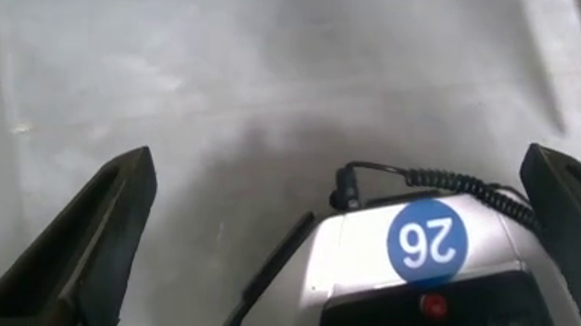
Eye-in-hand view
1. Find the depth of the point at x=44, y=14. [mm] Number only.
687
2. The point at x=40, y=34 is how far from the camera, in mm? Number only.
693
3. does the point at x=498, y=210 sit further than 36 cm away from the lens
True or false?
true
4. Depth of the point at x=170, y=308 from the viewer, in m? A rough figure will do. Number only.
0.72
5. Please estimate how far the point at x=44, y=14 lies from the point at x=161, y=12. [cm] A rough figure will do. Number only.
15
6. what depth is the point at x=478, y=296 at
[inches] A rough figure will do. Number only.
21
